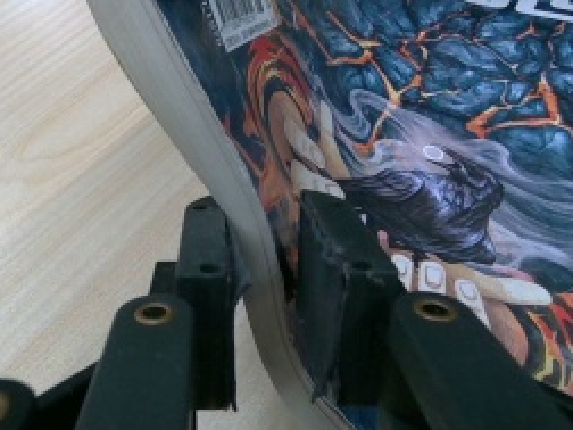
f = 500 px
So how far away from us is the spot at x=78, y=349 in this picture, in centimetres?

Somewhere near 15.0 cm.

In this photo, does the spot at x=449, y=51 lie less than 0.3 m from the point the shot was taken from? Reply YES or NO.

YES

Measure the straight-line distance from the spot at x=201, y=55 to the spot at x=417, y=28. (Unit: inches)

About 6.4 in.

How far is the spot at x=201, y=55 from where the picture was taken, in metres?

Maybe 0.090 m.

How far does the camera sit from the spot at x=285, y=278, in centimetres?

Roughly 9.7 cm.

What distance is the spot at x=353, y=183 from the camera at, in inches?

About 6.6 in.

